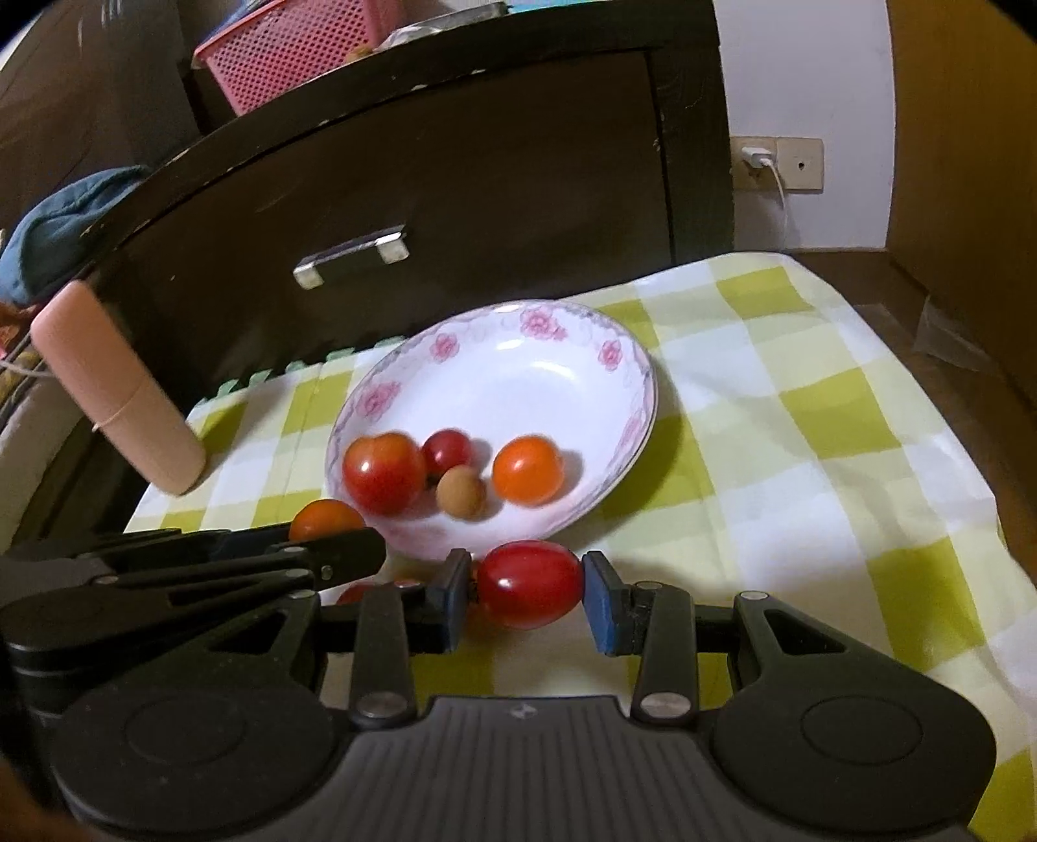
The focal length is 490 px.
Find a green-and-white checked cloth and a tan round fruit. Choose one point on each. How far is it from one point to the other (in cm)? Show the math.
Green-and-white checked cloth: at (809, 414), depth: about 22.8 cm
Tan round fruit: at (460, 491), depth: about 22.7 cm
Difference in the image plane: about 18.8 cm
Depth difference = 22.8 - 22.7 = 0.1 cm
Total distance = sqrt(difference in the image plane^2 + depth difference^2) = sqrt(18.8^2 + 0.1^2) = 18.8 cm
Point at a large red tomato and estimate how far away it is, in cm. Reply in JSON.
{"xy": [383, 472], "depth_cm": 22.1}
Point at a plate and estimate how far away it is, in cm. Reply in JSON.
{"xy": [508, 394], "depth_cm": 29.2}
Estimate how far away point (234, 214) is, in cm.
29.2
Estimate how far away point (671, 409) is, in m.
0.259
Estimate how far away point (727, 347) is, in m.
0.271
